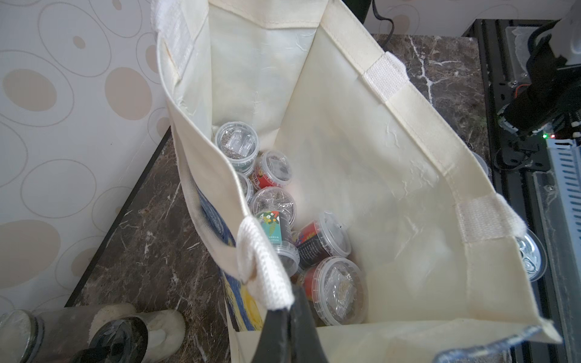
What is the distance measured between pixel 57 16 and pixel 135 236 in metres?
0.374

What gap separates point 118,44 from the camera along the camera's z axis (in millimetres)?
416

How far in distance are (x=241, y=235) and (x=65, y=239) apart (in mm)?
517

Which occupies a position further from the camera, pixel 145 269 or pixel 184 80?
pixel 145 269

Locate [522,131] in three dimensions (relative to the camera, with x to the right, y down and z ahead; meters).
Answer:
(0.444, -0.087, 0.384)

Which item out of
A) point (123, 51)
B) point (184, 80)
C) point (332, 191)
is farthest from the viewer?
point (123, 51)

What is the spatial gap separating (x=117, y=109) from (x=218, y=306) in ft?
1.428

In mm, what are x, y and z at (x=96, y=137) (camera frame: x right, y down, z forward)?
(-389, -82, 410)

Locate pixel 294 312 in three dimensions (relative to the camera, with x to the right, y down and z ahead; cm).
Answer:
(0.2, 4.5, 7.4)

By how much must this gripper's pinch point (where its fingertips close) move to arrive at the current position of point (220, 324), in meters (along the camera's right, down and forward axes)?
(-0.112, 0.172, 0.241)

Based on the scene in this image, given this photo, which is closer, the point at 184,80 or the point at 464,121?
the point at 184,80

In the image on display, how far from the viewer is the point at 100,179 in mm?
432

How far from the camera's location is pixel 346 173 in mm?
266

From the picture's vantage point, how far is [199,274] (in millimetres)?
373

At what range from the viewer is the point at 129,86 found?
45.0cm

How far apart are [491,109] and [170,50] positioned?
23.09 inches

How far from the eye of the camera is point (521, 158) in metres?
0.370

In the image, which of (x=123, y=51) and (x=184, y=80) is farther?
(x=123, y=51)

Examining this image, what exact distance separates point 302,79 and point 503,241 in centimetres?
23.6

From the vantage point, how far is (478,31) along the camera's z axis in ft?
1.703

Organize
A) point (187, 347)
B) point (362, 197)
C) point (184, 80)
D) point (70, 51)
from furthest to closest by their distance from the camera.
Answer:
point (70, 51) > point (187, 347) > point (362, 197) > point (184, 80)

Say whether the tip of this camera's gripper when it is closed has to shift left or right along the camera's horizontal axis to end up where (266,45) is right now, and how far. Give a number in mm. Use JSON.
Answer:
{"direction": "left", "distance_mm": 24}

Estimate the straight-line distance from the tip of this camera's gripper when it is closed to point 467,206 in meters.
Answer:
0.160

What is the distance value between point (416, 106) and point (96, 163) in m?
0.564

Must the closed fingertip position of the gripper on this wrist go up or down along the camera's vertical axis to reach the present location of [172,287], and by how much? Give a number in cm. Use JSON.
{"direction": "down", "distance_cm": 13.1}

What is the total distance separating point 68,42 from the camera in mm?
347

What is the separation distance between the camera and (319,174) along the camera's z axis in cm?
30.5
